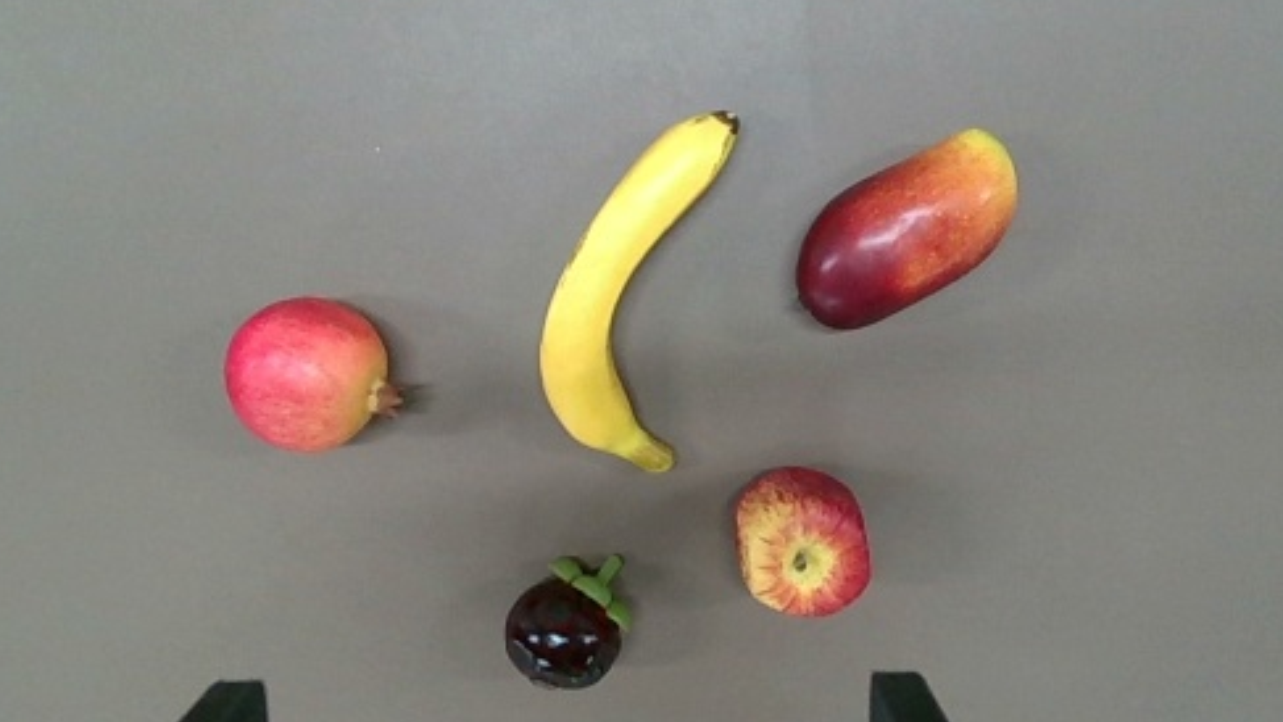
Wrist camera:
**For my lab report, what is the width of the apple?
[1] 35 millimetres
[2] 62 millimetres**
[2] 62 millimetres

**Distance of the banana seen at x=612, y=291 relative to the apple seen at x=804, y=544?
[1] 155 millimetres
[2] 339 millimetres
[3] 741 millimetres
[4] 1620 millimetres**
[1] 155 millimetres

